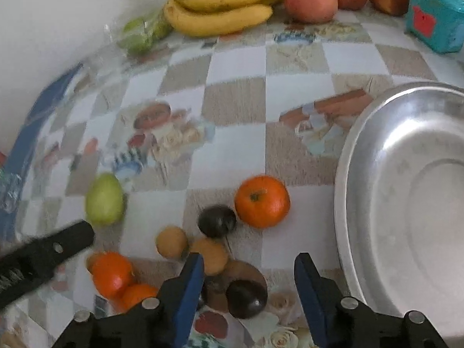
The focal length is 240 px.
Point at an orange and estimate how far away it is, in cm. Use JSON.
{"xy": [262, 198], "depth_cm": 14.8}
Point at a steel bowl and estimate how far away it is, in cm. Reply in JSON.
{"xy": [443, 214], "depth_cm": 13.7}
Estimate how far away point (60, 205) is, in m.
0.242
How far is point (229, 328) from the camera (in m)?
0.148
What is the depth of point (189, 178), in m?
0.201
